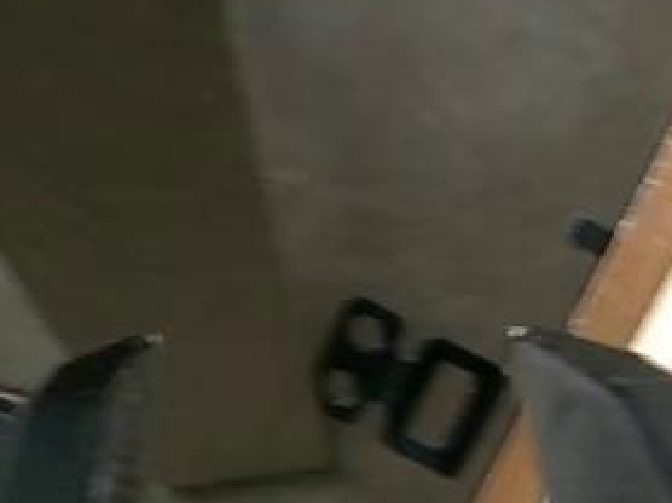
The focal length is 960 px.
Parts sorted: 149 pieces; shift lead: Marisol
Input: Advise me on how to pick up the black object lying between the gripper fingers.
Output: Grip it gently by one of its solid edges and lift it slowly so that it doesn't slip or twist.
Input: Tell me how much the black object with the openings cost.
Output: Can't tell from the photo.
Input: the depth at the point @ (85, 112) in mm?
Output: 115
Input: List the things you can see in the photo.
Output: A black frame-like object with openings, a small dark object, an orange-brown edge, a grey-brown surface and two gripper fingers are in view.
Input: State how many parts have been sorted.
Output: 149 pieces have been sorted.
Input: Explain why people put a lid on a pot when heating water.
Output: A lid traps heat and steam, so the water boils sooner and uses less energy.
